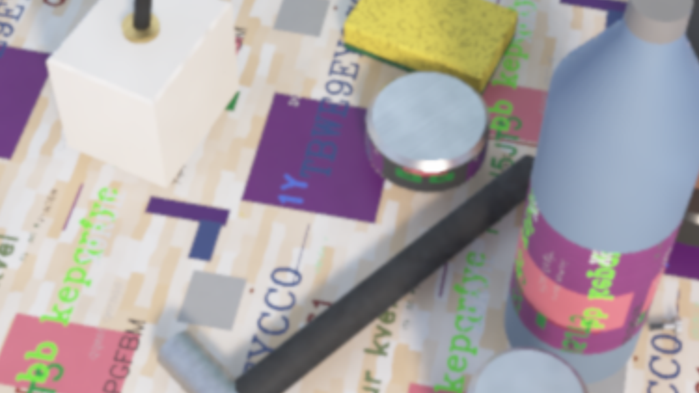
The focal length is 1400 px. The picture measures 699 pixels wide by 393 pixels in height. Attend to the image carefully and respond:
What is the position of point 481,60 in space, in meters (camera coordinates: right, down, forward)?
(0.094, -0.097, 0.988)

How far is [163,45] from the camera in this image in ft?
2.967

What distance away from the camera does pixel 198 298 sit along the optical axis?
35.78 inches

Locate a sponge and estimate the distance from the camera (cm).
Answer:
[429, 27], 100.5 cm

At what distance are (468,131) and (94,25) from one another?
254 millimetres

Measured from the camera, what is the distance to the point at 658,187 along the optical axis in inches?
27.45

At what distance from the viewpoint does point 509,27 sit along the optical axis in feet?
3.306

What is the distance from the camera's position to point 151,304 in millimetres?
906

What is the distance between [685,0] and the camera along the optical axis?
642mm

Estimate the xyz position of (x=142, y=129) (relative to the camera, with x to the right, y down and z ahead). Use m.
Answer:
(-0.131, -0.043, 0.908)

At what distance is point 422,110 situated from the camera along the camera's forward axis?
3.122ft

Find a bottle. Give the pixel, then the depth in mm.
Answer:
(610, 183), 696 mm

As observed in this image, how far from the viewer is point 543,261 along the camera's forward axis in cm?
78.7

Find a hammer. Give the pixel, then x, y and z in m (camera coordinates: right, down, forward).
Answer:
(328, 332), at (-0.012, 0.083, 0.868)
